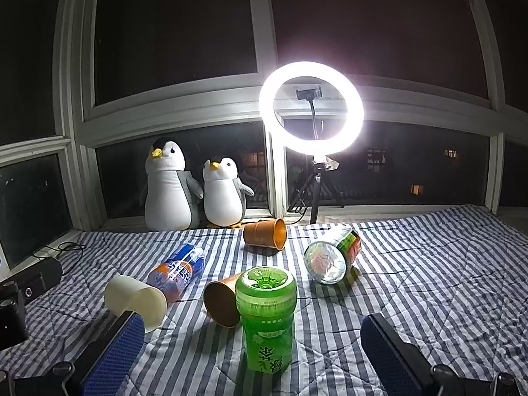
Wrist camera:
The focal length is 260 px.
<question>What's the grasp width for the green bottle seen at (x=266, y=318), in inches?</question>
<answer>2.2</answer>
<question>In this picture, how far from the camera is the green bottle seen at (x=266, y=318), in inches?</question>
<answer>10.0</answer>
